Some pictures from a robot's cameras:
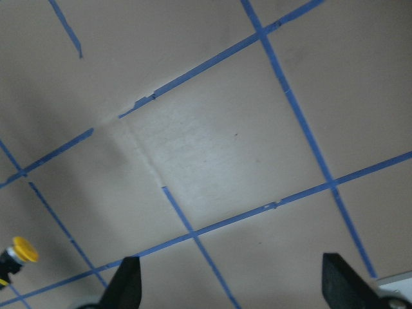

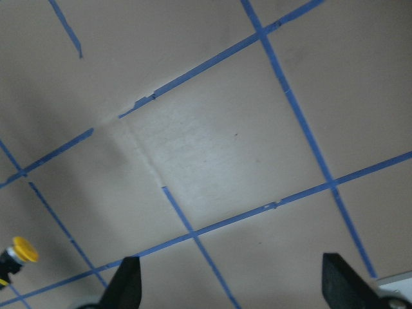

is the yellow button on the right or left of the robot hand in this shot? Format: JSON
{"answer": "left"}
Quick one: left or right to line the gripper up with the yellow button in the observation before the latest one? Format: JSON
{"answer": "left"}
